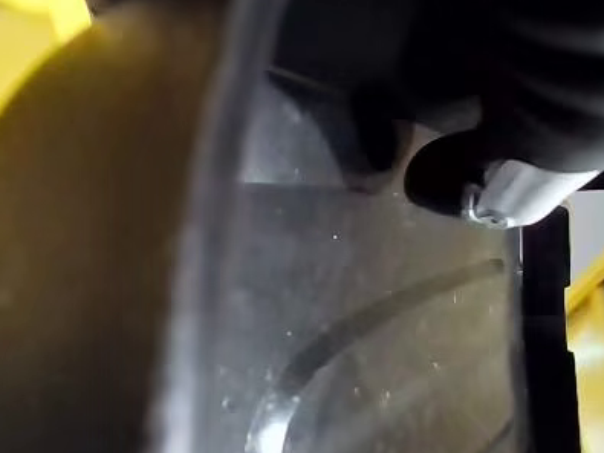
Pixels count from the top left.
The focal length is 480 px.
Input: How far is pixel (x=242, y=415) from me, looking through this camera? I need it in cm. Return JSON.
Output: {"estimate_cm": 8.9}
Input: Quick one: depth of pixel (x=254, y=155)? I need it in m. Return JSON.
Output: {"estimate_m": 0.092}
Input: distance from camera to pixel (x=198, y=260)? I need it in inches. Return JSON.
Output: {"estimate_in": 2.3}
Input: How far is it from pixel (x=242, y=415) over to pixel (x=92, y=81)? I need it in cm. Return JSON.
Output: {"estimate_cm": 6.3}
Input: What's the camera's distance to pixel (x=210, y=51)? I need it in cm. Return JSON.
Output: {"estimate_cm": 6.2}
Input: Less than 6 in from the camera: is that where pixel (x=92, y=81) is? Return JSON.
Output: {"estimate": true}
